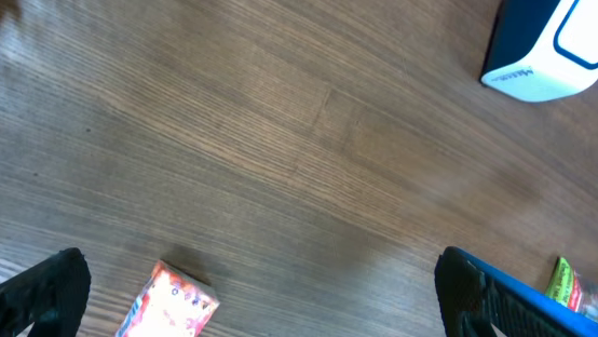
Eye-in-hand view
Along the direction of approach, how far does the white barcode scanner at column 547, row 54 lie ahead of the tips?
24.2 centimetres

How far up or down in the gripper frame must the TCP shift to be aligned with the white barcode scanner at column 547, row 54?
up 0.8 centimetres

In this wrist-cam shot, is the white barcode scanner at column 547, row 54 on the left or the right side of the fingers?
right

